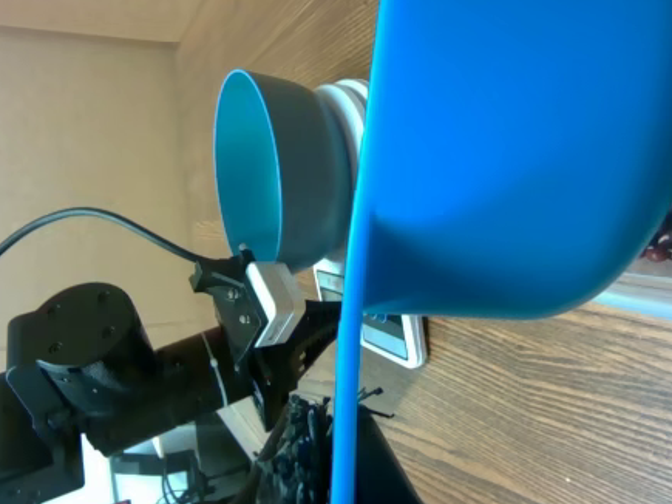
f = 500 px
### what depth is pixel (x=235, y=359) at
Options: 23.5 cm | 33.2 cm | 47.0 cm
33.2 cm

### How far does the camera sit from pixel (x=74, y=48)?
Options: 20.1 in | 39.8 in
39.8 in

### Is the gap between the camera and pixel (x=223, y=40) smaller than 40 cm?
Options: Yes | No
No

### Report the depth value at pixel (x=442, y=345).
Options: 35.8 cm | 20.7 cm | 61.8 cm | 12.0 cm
35.8 cm

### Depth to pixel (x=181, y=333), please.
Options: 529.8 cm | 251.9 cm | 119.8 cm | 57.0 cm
119.8 cm

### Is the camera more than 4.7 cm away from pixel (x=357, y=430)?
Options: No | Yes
Yes

